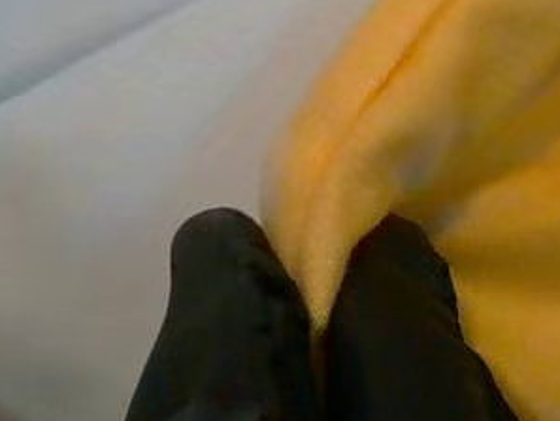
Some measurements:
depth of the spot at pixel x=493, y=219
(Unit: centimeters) 9.2
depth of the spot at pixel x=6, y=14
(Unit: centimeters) 13.4
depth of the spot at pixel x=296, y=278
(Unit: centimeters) 7.6
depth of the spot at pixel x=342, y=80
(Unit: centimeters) 8.7
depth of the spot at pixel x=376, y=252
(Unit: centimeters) 7.9
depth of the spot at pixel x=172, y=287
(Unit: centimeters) 7.5
